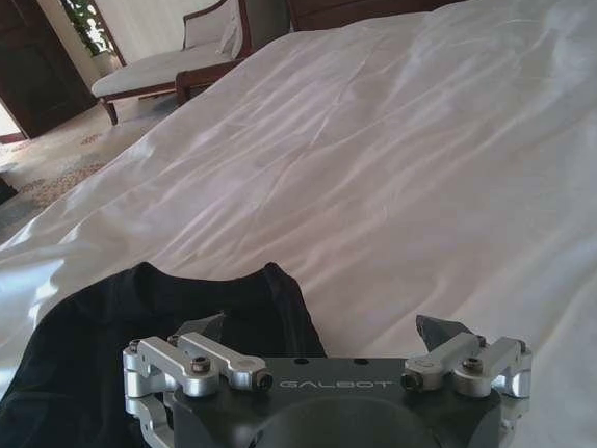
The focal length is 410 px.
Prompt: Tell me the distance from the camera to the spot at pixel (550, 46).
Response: 75.0cm

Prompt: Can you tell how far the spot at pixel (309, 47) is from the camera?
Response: 123.7cm

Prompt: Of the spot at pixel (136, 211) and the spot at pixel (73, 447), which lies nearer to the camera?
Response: The spot at pixel (73, 447)

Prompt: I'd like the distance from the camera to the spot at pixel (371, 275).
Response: 40.7cm

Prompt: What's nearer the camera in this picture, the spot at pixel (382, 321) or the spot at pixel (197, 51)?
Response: The spot at pixel (382, 321)

